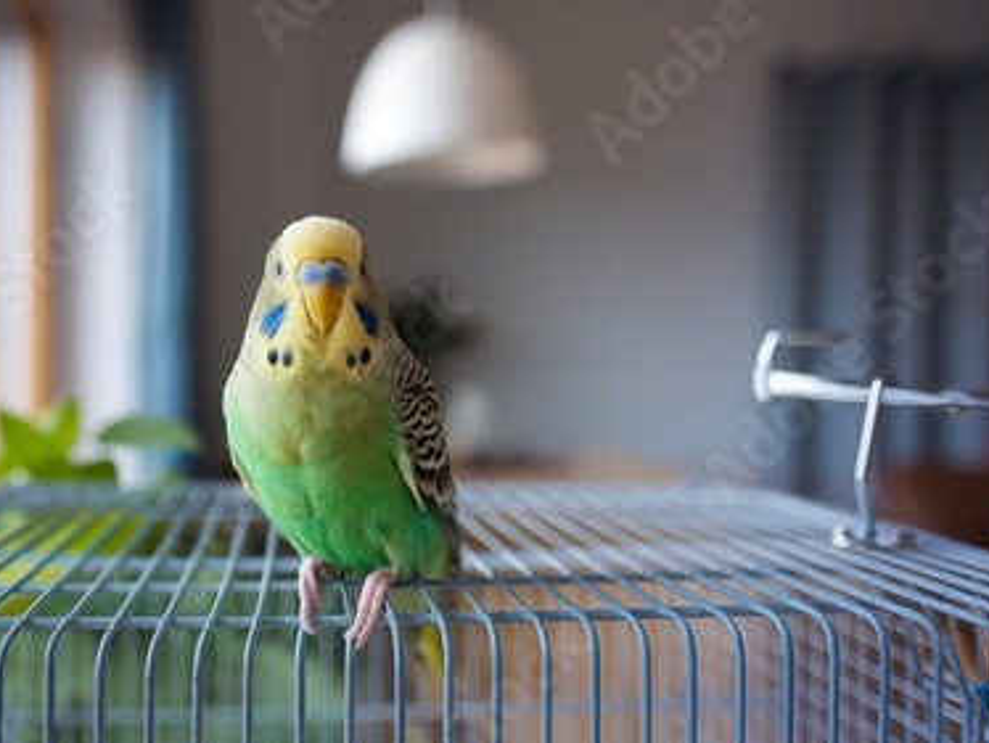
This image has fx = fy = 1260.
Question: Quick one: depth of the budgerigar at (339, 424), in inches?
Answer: 12.7 in

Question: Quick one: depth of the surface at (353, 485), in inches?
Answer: 13.2 in

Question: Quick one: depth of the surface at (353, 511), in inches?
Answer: 13.4 in

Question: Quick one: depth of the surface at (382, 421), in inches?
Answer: 13.0 in

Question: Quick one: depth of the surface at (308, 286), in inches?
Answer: 11.5 in

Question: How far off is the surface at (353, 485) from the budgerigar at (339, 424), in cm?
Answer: 2.2 cm

